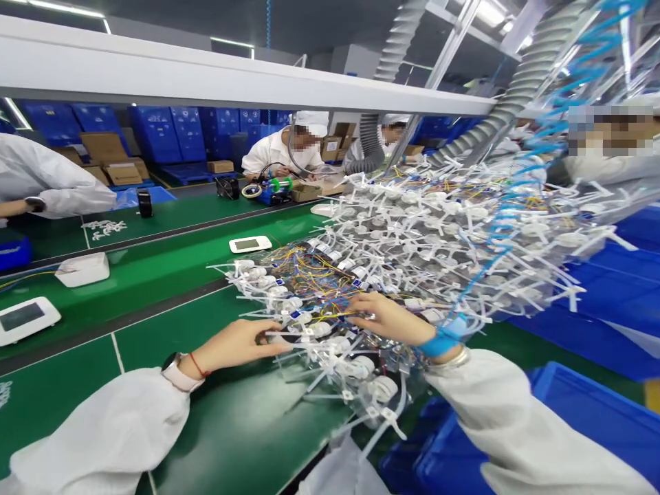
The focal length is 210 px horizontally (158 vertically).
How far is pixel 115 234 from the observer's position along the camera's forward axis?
1.771ft

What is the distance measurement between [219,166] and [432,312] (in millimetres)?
3852

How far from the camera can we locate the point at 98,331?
29.5 cm

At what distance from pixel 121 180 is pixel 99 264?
316.1 centimetres

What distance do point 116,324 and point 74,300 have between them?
0.487 feet

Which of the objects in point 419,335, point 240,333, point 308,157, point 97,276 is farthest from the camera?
point 308,157

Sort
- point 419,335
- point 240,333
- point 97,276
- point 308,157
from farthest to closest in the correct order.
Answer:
point 308,157, point 97,276, point 419,335, point 240,333

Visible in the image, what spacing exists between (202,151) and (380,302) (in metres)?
5.303

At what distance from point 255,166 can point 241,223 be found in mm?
749

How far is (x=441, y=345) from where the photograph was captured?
0.321 m

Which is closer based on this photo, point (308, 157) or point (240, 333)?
point (240, 333)

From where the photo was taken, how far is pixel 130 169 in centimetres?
233.3

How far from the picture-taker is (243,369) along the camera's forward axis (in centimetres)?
31.7

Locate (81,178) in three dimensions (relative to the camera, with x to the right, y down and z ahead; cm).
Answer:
(-77.6, -29.8, 47.5)

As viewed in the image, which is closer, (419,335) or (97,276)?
(419,335)

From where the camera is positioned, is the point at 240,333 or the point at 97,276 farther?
the point at 97,276

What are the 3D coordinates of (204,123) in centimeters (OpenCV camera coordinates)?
(-234.6, -317.1, 356.9)

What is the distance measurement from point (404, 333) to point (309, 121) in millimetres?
1211

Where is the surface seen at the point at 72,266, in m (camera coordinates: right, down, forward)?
(-0.639, 0.065, 0.372)

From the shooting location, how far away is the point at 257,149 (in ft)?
3.824

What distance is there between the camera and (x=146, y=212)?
656 mm

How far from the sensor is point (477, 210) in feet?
1.614

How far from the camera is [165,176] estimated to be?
3785 millimetres
